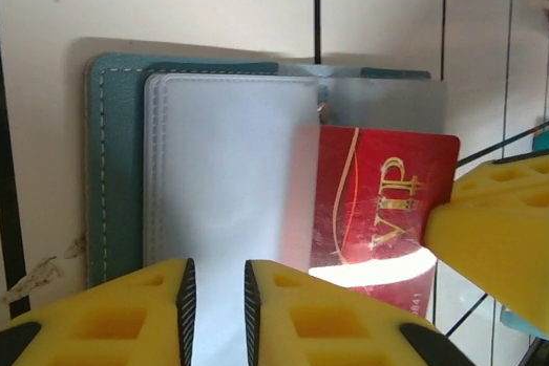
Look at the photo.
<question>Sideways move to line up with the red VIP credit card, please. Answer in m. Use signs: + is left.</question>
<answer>-0.049</answer>
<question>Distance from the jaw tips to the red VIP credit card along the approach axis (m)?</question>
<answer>0.035</answer>
